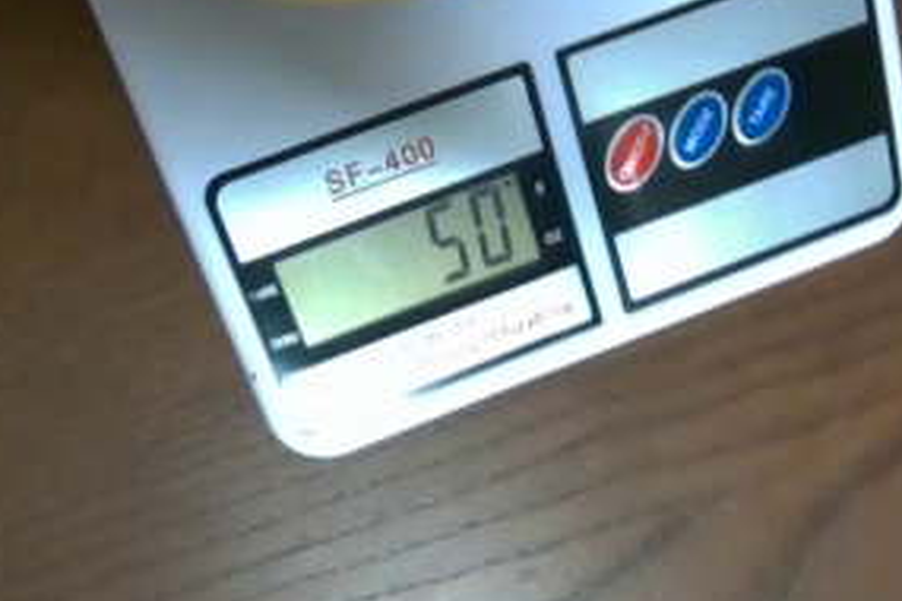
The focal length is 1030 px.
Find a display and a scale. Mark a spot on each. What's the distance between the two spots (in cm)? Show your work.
Display: pixel (438, 248), depth ≈ 20.7 cm
Scale: pixel (507, 166), depth ≈ 20.5 cm
Difference across the image ≈ 2.1 cm
Depth difference = 20.7 − 20.5 = 0.2 cm
Distance = √(difference across the image² + depth difference²) = √(2.1² + 0.2²) = 2.1 cm
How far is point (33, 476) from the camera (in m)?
0.222
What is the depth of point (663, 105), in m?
0.207
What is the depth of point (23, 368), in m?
0.217
